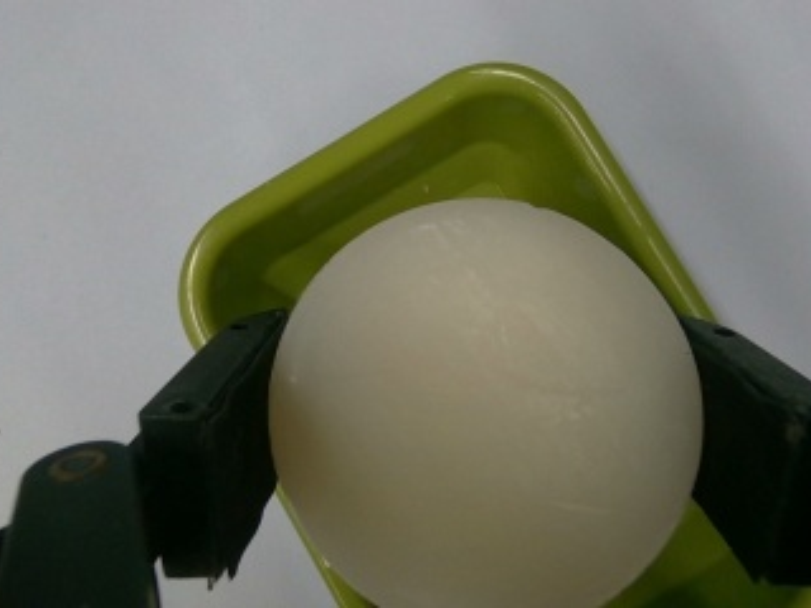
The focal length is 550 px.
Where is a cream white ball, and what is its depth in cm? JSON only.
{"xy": [487, 399], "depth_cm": 6.8}
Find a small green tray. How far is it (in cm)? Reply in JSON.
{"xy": [490, 135], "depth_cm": 12.6}
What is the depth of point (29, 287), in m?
0.15
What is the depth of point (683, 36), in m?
0.14
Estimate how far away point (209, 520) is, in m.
0.07
